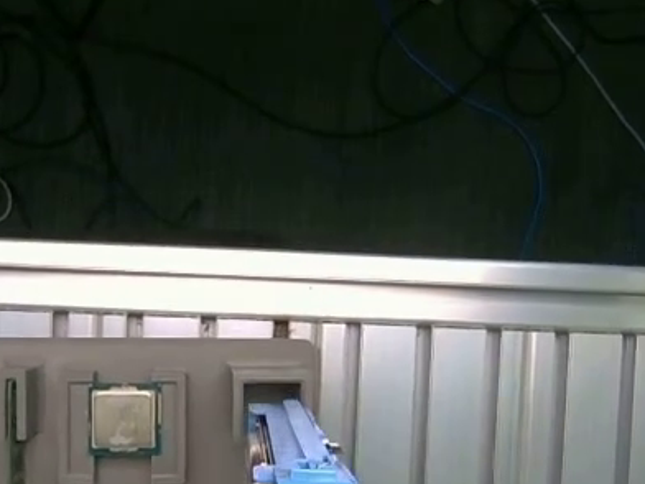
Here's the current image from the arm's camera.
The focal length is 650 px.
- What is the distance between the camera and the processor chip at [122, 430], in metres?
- About 0.335 metres from the camera.
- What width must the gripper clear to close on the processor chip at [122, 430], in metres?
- Around 0.035 metres, I'd say.
